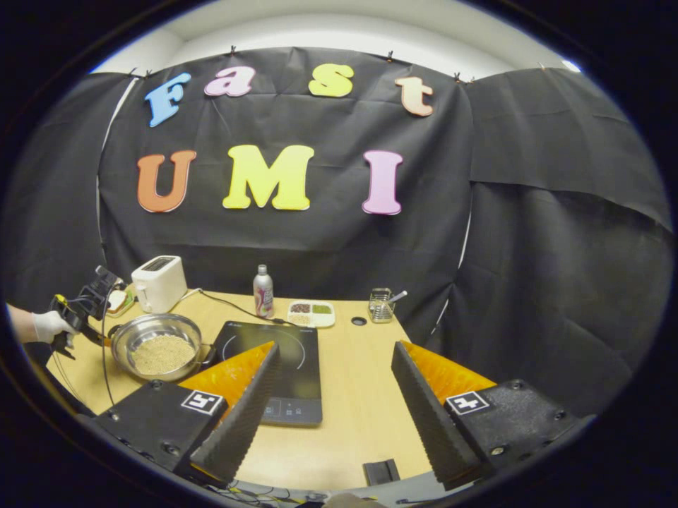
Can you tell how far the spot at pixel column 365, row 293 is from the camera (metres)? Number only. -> 1.059
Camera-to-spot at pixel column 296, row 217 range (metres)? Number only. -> 0.942
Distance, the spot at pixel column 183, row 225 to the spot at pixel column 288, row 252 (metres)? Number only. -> 0.503
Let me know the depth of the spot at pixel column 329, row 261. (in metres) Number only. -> 1.003
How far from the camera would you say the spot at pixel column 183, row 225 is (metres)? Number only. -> 0.819
